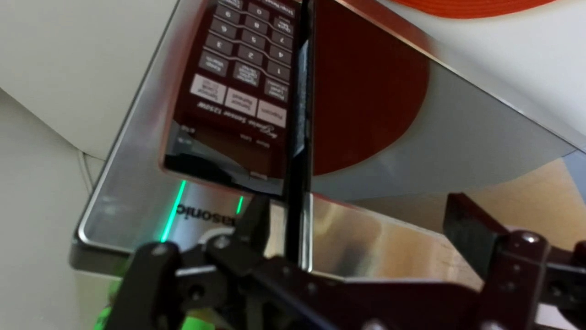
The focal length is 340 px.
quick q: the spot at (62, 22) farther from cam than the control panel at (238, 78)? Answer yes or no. Yes
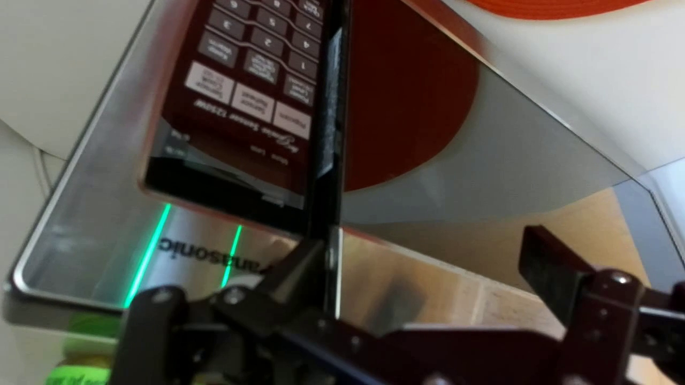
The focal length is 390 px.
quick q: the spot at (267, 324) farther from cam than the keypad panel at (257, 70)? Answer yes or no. No
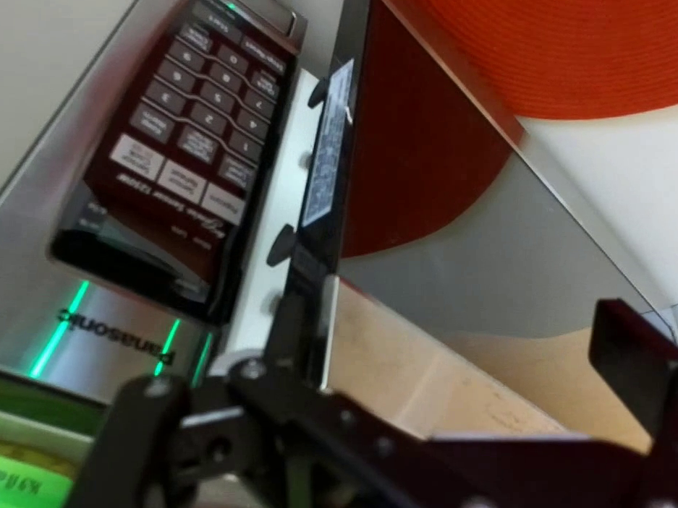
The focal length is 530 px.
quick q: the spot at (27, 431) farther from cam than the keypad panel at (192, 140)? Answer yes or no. No
